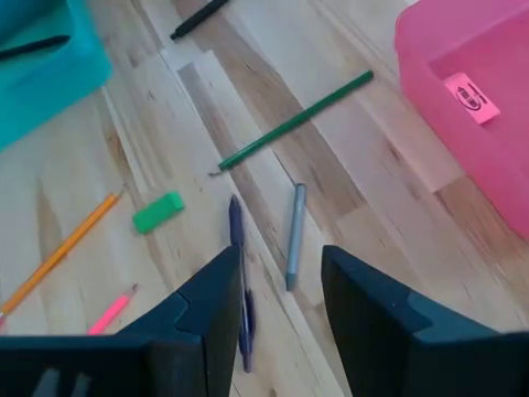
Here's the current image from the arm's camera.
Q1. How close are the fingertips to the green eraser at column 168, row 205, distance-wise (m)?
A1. 0.242 meters

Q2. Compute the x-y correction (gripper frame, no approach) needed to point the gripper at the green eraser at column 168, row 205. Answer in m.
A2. 0.089 meters left, 0.067 meters down

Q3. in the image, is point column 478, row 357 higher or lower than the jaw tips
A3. lower

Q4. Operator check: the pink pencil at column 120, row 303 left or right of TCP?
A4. left

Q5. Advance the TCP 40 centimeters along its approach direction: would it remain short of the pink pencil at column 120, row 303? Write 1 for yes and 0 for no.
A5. 0

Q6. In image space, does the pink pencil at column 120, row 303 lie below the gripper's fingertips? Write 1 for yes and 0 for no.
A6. 1

